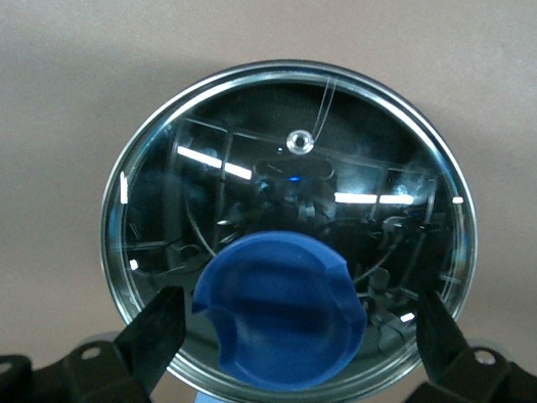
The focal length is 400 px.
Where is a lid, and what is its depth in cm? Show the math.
Position in the image: (274, 148)
Opposite edges: (102, 232), (475, 232)
Size in the image = 475 - 102 = 373 px
Actual size: about 16.6 cm
Distance from the camera = focal length * actual size / size in the image = 400 * 16.6 / 373 = 17.8 cm
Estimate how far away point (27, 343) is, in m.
0.285
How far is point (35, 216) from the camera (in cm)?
26.5
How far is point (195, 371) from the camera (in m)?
0.193
